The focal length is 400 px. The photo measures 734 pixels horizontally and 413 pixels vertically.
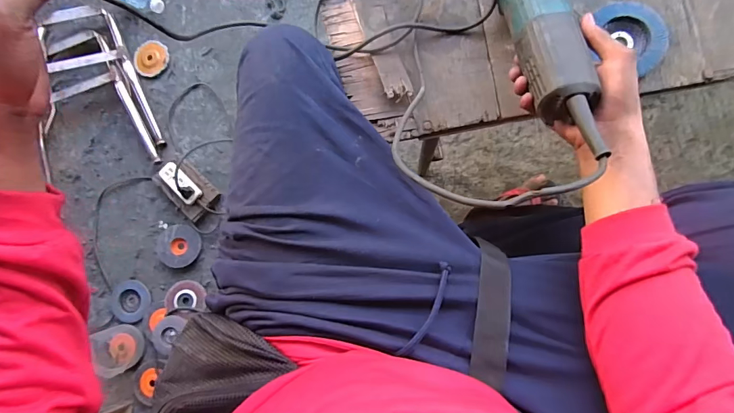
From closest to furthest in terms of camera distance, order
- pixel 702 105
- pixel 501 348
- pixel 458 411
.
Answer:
1. pixel 458 411
2. pixel 501 348
3. pixel 702 105

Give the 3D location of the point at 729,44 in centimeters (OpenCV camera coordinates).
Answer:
(42.1, -18.9, 47.7)

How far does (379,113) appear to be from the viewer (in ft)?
1.718

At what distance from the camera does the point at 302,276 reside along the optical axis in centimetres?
38.2

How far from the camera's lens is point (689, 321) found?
1.037 ft

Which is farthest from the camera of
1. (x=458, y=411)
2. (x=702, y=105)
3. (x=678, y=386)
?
(x=702, y=105)

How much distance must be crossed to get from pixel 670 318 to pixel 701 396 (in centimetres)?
5.4

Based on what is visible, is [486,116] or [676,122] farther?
[676,122]

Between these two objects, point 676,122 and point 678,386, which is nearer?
point 678,386

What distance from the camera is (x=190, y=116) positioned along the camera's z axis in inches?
38.09

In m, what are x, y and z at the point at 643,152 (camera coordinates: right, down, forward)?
(0.253, -0.050, 0.375)

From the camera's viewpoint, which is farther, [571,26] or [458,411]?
[571,26]

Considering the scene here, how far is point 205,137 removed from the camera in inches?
37.93

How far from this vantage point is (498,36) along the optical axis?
506 mm

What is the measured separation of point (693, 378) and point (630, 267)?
0.087m

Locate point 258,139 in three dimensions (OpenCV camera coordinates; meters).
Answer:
(-0.116, -0.072, 0.423)

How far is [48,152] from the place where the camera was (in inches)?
38.49

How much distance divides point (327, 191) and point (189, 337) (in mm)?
217

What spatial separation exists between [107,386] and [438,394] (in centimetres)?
94.8

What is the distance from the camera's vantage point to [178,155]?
945mm

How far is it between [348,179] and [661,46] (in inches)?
15.74

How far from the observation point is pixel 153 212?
96.4 centimetres

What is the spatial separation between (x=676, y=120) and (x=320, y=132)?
0.813 meters
